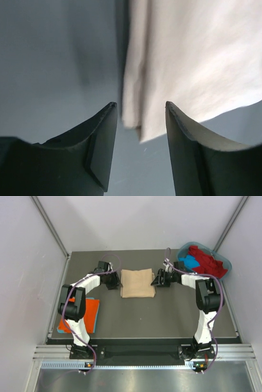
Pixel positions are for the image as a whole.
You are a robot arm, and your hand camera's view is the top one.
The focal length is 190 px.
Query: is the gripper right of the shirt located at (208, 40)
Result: No
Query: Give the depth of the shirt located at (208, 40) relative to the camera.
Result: About 174 millimetres
